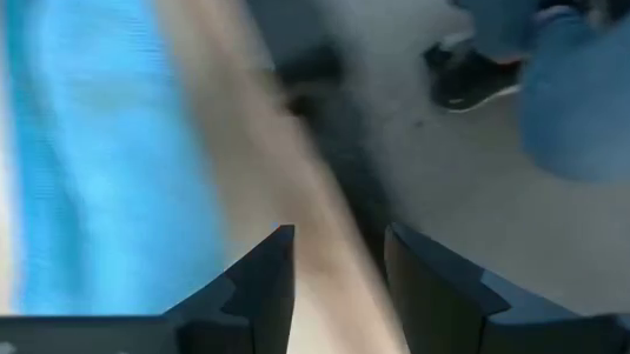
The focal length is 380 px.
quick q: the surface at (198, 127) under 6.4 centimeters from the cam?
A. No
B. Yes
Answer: A.
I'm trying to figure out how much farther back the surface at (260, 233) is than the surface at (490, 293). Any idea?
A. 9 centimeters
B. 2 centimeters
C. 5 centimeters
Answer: A.
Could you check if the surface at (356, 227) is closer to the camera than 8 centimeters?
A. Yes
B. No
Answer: B.
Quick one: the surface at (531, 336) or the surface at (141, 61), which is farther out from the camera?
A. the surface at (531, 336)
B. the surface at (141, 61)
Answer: B.
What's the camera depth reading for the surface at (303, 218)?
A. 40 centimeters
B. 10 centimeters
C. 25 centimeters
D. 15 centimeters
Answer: D.
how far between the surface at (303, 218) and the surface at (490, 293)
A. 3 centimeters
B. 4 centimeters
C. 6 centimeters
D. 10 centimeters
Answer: D.
